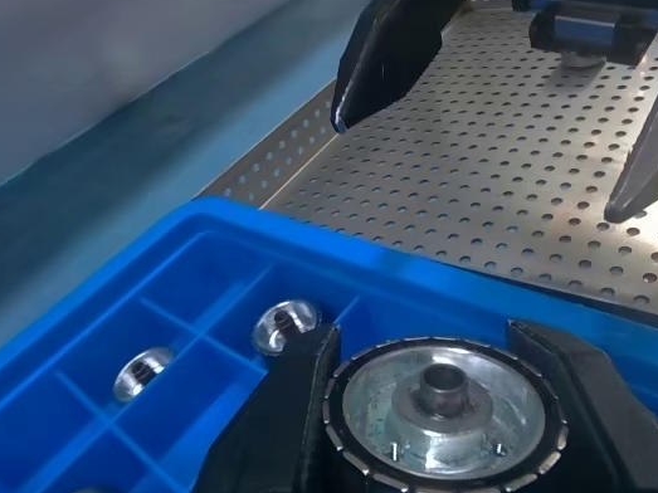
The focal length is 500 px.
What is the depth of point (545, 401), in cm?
7.9
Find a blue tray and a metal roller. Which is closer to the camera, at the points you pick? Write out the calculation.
Blue tray: pixel (49, 434), depth ≈ 22.8 cm
Metal roller: pixel (447, 432), depth ≈ 7.2 cm
Compare the depths: 7.2 < 22.8
Answer: metal roller
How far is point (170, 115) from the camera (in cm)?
53.4
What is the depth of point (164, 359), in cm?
23.7
